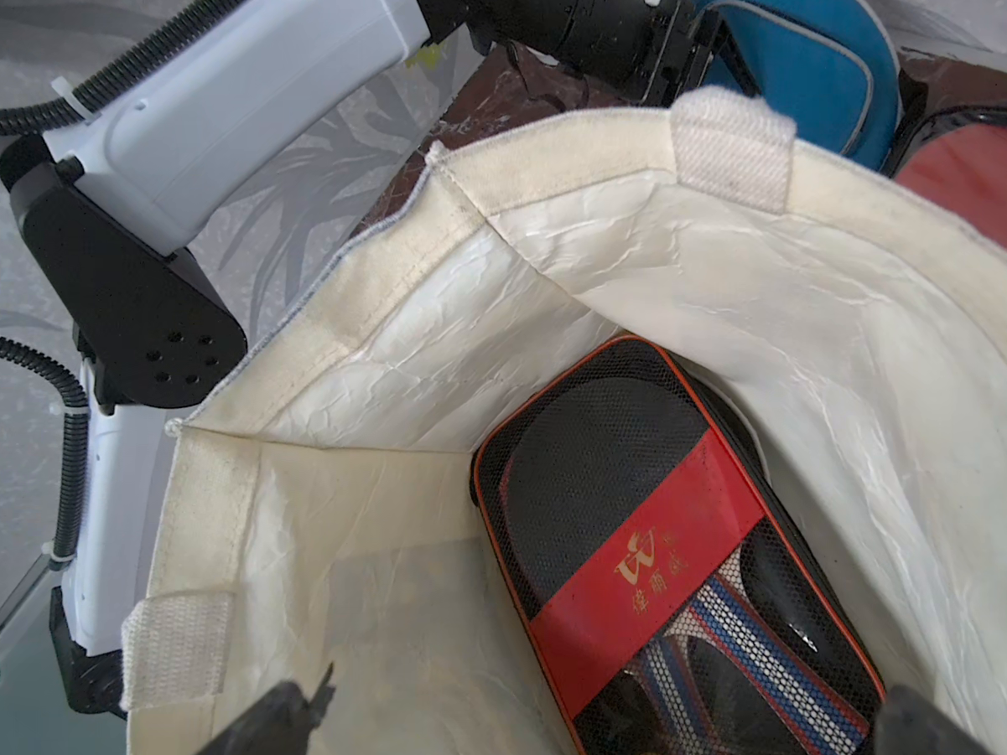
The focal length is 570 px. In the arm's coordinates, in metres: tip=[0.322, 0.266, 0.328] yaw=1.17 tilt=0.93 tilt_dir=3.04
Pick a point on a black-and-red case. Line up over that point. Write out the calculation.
Black-and-red case: at (713, 677)
Where the gripper would land: (752, 670)
Gap right in the image ≈ -0.021 m
Gap up in the image ≈ -0.004 m
Image right, in the arm's axes = (cos(yaw), sin(yaw)) = (cos(1.17), sin(1.17)) = (0.390, 0.921)
Image up, in the arm's axes = (-sin(yaw), cos(yaw)) = (-0.921, 0.390)
Move = gap right × image right + gap up × image up = -0.021 × (0.390, 0.921) + (-0.004) × (-0.921, 0.390) = (-0.005, -0.021) m
Goal = tip + move = (0.322, 0.266) + (-0.005, -0.021) = (0.317, 0.245) m
Distance to move = √((-0.005)² + (-0.021)²) = 0.022 m
Lined up already (within 0.02 m)? 0.022 ≥ 0.02, so no
